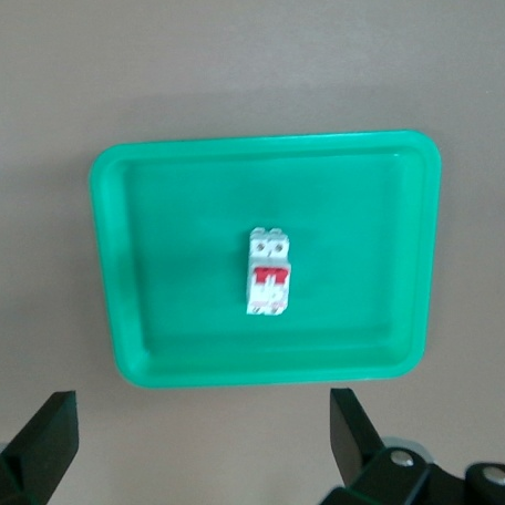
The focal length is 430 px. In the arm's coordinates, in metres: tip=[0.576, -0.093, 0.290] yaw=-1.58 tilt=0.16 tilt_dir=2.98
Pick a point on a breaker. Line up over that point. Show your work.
Breaker: pixel (268, 272)
Where the gripper would land: (225, 220)
Offset right in the picture ≈ 0.041 m
Offset up in the picture ≈ -0.034 m
Picture right, in the arm's axes = (cos(yaw), sin(yaw)) = (cos(-1.58), sin(-1.58)) = (-0.009, -1.000)
Picture up, in the arm's axes = (-sin(yaw), cos(yaw)) = (1.000, -0.009)
Move = offset right × picture right + offset up × picture up = 0.041 × (-0.009, -1.000) + (-0.034) × (1.000, -0.009) = (-0.034, -0.041) m
New position = tip + move = (0.576, -0.093) + (-0.034, -0.041) = (0.542, -0.134) m
Length of the move = √((-0.034)² + (-0.041)²) = 0.053 m
Lined up before the move (within 0.02 m)? 0.053 ≥ 0.02, so no
